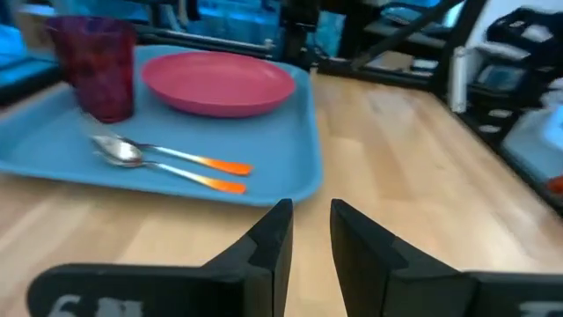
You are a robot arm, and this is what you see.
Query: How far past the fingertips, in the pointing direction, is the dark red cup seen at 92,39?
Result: That'd be 24.5 centimeters.
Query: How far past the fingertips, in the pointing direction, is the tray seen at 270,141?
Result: That'd be 28.3 centimeters.
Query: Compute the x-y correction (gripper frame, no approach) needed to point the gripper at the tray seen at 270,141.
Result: Aligning the claw with the tray seen at 270,141 in the gripper's frame takes 3.0 centimeters to the left and 5.3 centimeters down.
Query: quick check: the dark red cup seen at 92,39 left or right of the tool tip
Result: The dark red cup seen at 92,39? left.
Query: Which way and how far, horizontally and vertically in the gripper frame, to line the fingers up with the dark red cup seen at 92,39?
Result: Go 22.4 centimeters to the left and 7.6 centimeters up.
